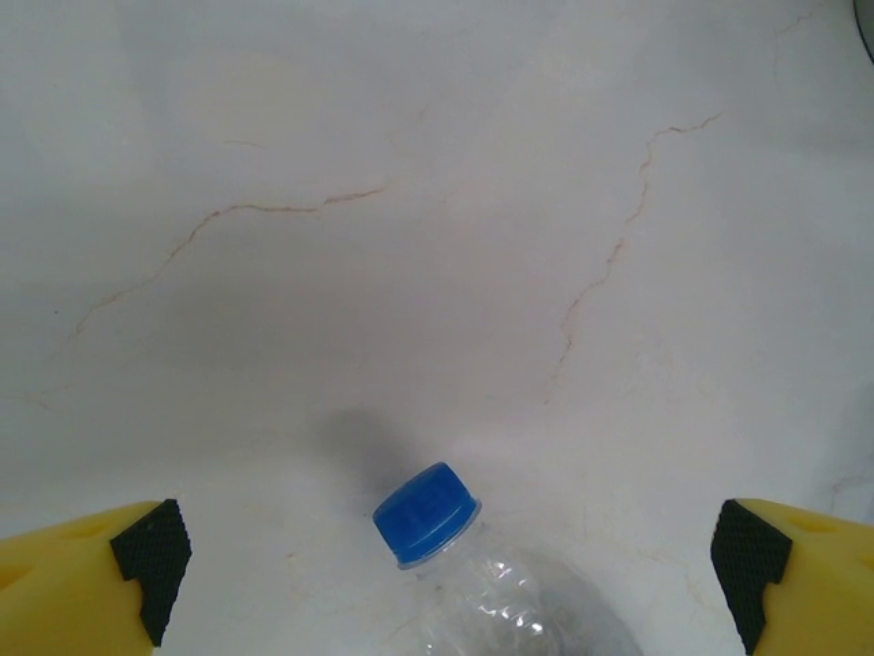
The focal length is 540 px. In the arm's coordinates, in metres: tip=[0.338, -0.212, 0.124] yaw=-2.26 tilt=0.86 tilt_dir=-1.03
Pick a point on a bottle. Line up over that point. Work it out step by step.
Bottle: at (493, 597)
Going straight down, the gripper lands at: (339, 525)
Error right in the image ~ 0.058 m
Error up in the image ~ -0.026 m
Image right, in the arm's axes = (cos(yaw), sin(yaw)) = (cos(-2.26), sin(-2.26)) = (-0.636, -0.772)
Image up, in the arm's axes = (-sin(yaw), cos(yaw)) = (0.772, -0.636)
Move = error right * image right + error up * image up = 0.058 * (-0.636, -0.772) + (-0.026) * (0.772, -0.636) = (-0.057, -0.028) m
Target = tip + move = (0.338, -0.212) + (-0.057, -0.028) = (0.281, -0.240) m
Length of the move = sqrt((-0.057)**2 + (-0.028)**2) = 0.064 m
Lined up before the move (within 0.02 m)? 0.064 >= 0.02, so no
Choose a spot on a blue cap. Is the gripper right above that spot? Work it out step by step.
Blue cap: at (429, 511)
Going straight down, the gripper lands at: (339, 525)
Error right in the image ~ 0.019 m
Error up in the image ~ 0.004 m
Image right, in the arm's axes = (cos(yaw), sin(yaw)) = (cos(-2.26), sin(-2.26)) = (-0.636, -0.772)
Image up, in the arm's axes = (-sin(yaw), cos(yaw)) = (0.772, -0.636)
Move = error right * image right + error up * image up = 0.019 * (-0.636, -0.772) + 0.004 * (0.772, -0.636) = (-0.009, -0.017) m
Target = tip + move = (0.338, -0.212) + (-0.009, -0.017) = (0.329, -0.229) m
Length of the move = sqrt((-0.009)**2 + (-0.017)**2) = 0.019 m
Lined up (within 0.02 m)? 0.019 < 0.02, so yes
